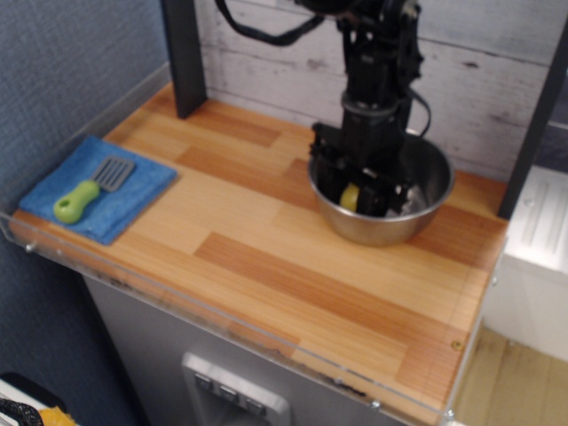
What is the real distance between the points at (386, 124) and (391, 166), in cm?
3.1
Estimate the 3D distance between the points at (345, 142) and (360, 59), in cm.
6.9
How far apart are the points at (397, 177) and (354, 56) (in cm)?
9.2
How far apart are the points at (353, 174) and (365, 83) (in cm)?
8.1
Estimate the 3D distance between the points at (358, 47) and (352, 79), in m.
0.02
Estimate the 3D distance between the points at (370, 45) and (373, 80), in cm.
2.9
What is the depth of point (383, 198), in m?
0.41
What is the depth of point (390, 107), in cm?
37.8
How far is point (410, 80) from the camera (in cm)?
37.8
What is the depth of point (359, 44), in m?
0.38
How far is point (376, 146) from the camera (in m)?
0.40
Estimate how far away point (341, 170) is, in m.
0.44
